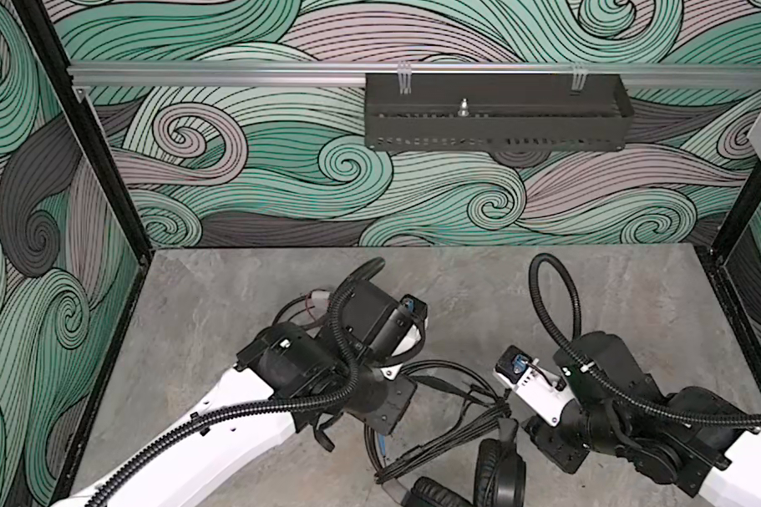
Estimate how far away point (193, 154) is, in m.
1.12
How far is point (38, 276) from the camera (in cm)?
94.1
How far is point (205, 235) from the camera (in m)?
1.26
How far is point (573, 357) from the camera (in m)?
0.56
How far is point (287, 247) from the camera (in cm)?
126.8
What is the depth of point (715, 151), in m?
1.13
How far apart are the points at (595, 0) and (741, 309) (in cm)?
68.8
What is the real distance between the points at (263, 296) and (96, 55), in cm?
48.7
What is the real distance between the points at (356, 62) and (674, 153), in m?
0.61
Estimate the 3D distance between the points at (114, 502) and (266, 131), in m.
0.79
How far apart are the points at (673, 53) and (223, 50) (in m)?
0.72
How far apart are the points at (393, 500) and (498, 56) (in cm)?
70.9
